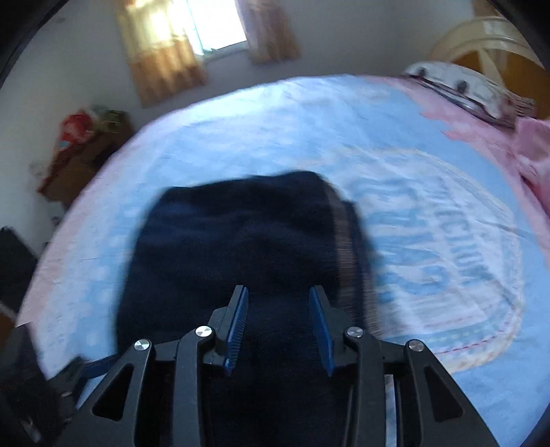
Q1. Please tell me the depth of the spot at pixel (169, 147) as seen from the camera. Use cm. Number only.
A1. 52.4

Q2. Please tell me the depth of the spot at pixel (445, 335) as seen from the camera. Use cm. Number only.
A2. 11.7

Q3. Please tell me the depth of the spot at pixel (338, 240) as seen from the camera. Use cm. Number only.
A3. 15.3

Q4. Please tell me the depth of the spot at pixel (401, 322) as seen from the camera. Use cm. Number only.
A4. 13.9

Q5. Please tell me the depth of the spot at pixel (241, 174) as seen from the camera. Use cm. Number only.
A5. 32.1

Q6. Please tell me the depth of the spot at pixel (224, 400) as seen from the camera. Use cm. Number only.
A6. 9.8

